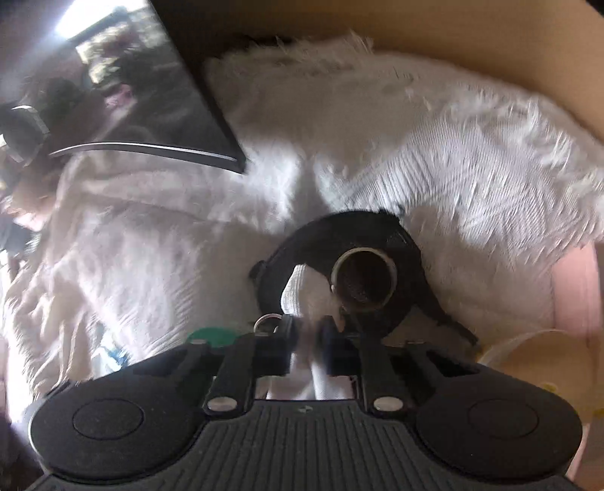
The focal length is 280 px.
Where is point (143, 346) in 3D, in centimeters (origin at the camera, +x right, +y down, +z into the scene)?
(-16.9, 9.6, 24.9)

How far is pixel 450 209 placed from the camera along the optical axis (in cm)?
19.4

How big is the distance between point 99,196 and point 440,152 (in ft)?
1.411

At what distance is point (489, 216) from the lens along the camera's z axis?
0.590 ft

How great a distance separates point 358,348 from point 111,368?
0.359 metres

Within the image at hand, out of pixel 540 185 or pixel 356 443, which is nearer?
pixel 356 443

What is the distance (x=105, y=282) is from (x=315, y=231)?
0.903 ft

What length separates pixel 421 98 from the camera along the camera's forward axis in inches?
6.47

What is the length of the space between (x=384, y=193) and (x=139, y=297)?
0.256m

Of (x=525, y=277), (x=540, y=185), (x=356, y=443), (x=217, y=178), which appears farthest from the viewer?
(x=217, y=178)

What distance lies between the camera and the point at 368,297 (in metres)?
0.196

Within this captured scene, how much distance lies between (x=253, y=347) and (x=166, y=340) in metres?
0.197

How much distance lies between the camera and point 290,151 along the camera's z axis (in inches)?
8.97

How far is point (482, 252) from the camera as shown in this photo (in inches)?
7.52

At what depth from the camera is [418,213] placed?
20.0 cm

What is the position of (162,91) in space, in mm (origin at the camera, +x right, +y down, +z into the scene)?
(-101, -117, 157)

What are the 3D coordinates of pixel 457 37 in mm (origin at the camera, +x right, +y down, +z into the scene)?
(113, -161, 135)

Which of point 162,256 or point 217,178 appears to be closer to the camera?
point 162,256

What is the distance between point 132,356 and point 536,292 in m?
0.420

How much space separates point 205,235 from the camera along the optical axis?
0.243 meters

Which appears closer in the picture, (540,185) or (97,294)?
(540,185)

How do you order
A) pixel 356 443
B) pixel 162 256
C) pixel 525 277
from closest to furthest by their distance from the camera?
pixel 356 443 → pixel 525 277 → pixel 162 256

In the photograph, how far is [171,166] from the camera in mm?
300
